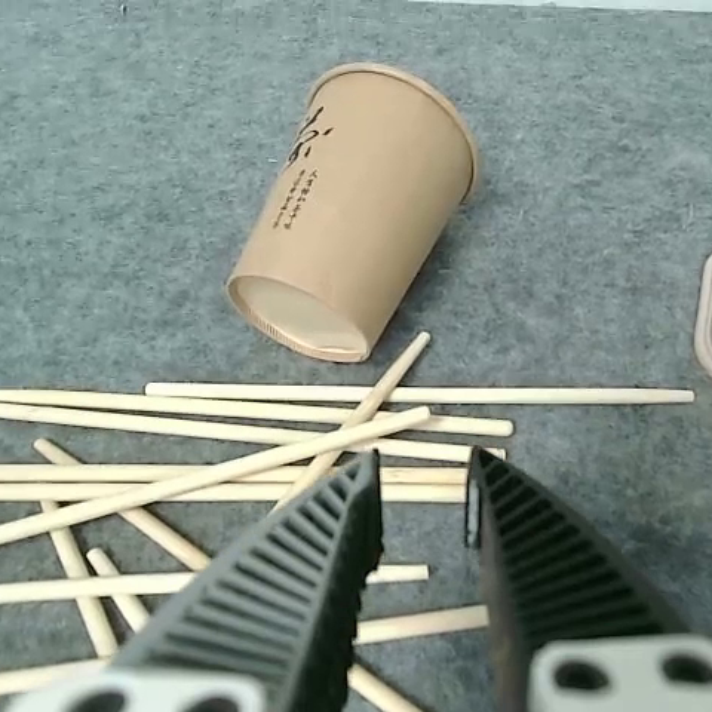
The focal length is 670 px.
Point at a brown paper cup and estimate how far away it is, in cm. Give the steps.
Pixel: (381, 166)
Edges: (299, 350), (419, 78)
Apparent size = √((419 - 299)² + (350 - 78)²) = 297 px
Physical size ≈ 9.9 cm
Distance = focal length · physical size / apparent size = 670 · 9.9 / 297 = 22.3 cm
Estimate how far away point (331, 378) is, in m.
0.235
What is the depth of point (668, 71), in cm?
32.1
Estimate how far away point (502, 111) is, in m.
0.311
